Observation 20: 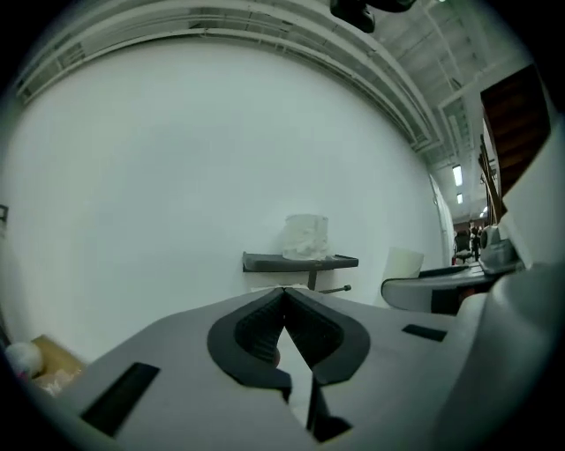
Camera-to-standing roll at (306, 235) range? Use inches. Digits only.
10.3
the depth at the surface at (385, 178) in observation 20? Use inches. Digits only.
26.6
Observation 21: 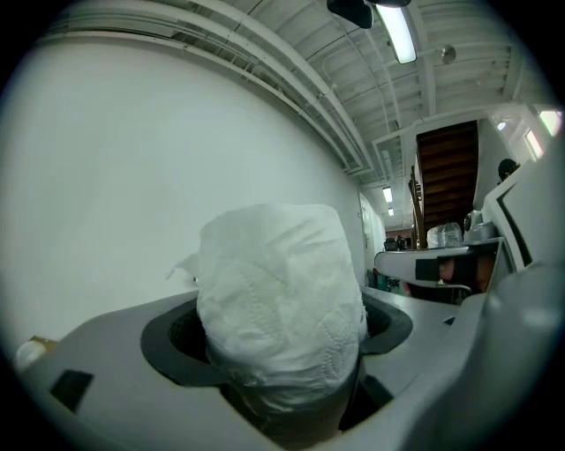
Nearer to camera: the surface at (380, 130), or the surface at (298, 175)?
surface at (298, 175)
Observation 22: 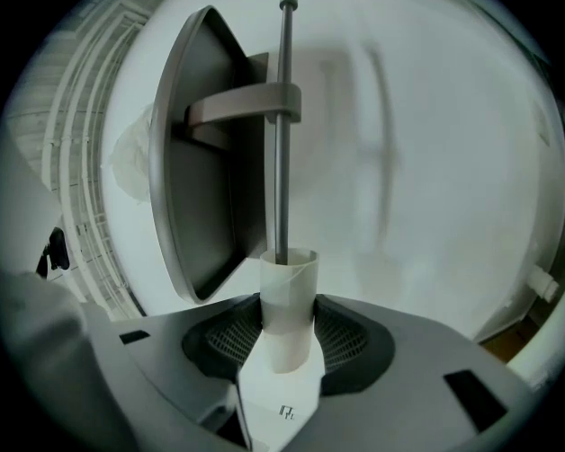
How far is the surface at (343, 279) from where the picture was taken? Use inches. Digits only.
7.0
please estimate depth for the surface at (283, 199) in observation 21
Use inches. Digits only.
39.9
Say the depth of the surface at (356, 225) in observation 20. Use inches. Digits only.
18.7
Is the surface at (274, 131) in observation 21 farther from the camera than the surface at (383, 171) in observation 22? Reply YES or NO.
YES
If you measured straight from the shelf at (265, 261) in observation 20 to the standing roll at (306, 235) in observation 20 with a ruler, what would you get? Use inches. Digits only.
3.8
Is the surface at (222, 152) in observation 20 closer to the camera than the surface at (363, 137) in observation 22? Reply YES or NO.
NO
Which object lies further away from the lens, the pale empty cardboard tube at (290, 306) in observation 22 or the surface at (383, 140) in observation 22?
surface at (383, 140) in observation 22
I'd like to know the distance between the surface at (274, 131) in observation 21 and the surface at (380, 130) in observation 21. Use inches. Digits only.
74.6
